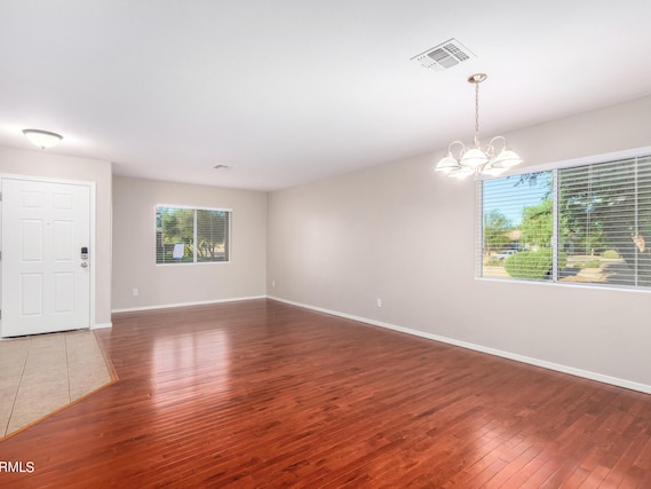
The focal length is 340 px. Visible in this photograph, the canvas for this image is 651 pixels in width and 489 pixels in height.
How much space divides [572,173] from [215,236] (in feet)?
21.1

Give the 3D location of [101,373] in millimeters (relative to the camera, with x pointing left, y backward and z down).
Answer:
(2201, -3324, 1268)

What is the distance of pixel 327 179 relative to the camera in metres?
6.55

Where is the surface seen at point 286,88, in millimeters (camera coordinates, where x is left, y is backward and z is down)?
(324, -2837, -1293)

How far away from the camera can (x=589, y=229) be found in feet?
11.1

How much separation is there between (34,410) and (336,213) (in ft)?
15.9

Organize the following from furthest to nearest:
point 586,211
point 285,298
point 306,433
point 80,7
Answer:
point 285,298, point 586,211, point 306,433, point 80,7

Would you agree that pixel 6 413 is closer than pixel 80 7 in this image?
No

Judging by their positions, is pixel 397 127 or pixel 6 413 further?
pixel 397 127

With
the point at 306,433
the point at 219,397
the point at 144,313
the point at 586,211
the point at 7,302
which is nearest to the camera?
the point at 306,433

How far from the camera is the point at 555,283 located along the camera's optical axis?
3584 mm

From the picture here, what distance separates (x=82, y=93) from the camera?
113 inches

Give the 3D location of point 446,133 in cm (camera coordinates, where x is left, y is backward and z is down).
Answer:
(-139, -394, -127)

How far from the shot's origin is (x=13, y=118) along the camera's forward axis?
134 inches

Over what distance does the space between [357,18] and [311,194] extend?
16.4 ft

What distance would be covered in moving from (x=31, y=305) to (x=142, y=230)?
7.51 feet

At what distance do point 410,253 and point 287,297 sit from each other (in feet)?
11.4

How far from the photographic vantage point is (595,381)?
3.24 m

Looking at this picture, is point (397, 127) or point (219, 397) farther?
point (397, 127)

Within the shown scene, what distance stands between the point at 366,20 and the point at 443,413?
2.74 m

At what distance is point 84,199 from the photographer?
4989mm

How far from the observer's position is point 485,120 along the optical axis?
3.56 metres

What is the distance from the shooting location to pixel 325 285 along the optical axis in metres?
6.57
